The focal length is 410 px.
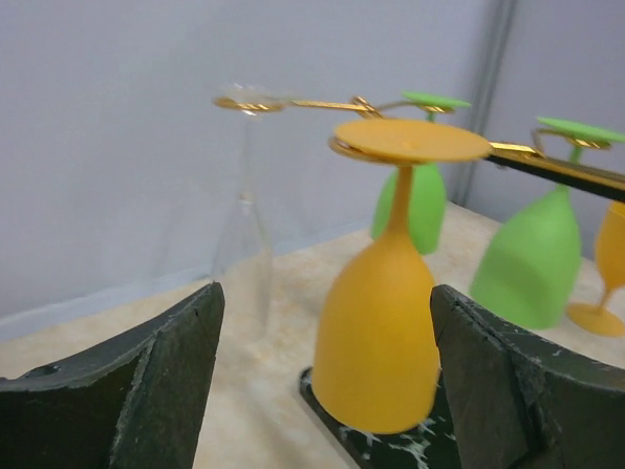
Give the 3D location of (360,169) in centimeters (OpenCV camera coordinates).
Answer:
(8.9, -12.0, 76.1)

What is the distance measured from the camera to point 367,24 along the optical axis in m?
0.645

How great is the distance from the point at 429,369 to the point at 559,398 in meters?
0.178

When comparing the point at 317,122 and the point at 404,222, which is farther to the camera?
the point at 317,122

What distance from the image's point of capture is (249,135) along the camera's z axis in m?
0.599

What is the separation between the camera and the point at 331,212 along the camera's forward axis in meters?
0.759

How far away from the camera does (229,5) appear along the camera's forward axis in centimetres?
50.9

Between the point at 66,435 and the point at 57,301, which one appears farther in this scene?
the point at 57,301

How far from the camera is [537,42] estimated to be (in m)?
0.778

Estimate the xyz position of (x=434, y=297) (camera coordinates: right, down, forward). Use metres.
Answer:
(0.043, 0.022, 0.141)

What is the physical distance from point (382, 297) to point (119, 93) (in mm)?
414

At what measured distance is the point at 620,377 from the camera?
0.064 metres

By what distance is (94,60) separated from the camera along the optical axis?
0.448m

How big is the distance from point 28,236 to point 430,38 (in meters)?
0.701

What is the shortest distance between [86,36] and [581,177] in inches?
18.67

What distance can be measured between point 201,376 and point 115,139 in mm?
447

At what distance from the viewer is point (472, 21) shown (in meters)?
0.791

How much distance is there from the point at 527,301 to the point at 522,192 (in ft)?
1.976

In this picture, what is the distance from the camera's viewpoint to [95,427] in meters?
0.069

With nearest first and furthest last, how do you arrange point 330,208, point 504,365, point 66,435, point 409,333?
point 66,435
point 504,365
point 409,333
point 330,208

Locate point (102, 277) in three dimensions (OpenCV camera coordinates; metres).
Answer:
(-0.277, 0.057, 0.546)

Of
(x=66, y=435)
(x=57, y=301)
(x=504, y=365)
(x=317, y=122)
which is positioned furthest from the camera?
(x=317, y=122)

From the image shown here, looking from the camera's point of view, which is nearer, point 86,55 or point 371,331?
point 371,331
